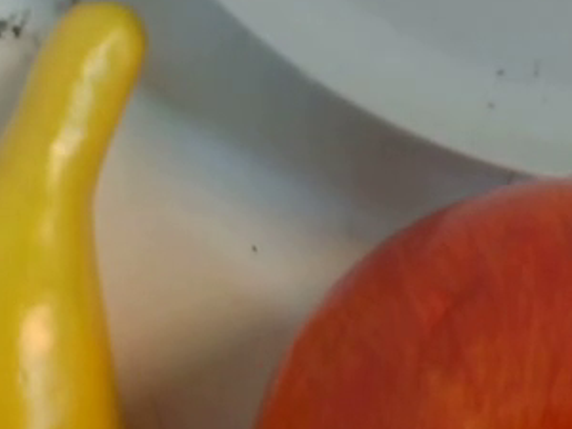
the point at (x=0, y=224) distance to camera ... 6 in
depth of the point at (x=92, y=224) ... 6 in
measured depth of the point at (x=441, y=275) ... 4 in
the point at (x=155, y=0) depth from viewpoint ... 7 in
